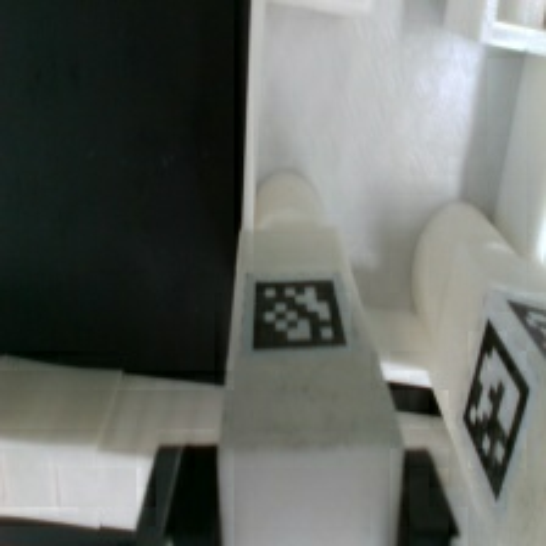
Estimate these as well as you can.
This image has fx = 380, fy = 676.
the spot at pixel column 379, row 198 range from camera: 0.150m
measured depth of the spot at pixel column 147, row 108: 0.141m
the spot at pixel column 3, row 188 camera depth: 0.145m
